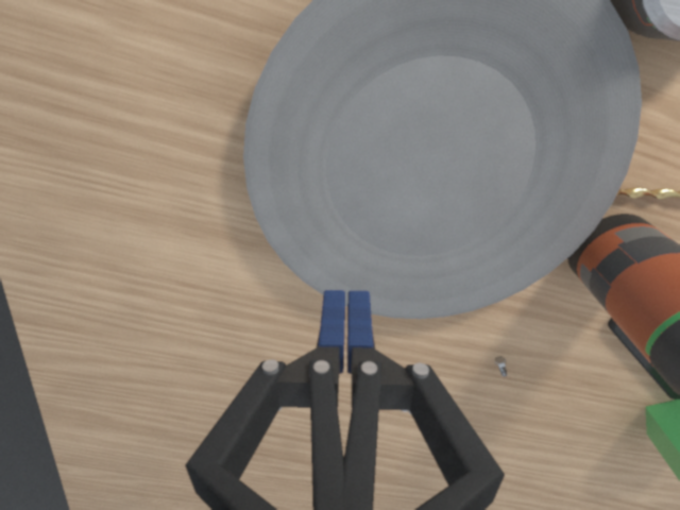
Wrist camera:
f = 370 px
Which one is more distant from the lens: the plate at <440, 145> or the bolt at <502, 364>?
Answer: the bolt
Which one is more distant from the lens: the spot at <131, 415> or the spot at <138, 264>?
Answer: the spot at <131, 415>
Which one is more distant from the lens: the spot at <29, 426> or the spot at <403, 118>?
Answer: the spot at <29, 426>
Which one is more distant from the lens: the spot at <376, 49> or the spot at <411, 391>?
Answer: the spot at <376, 49>
How far is the plate at <440, 145> away from the bolt at <502, 364> (inches)?
Answer: about 9.0 inches
How much distance separates the camera from the spot at <590, 6> (inches)?
Answer: about 7.4 inches
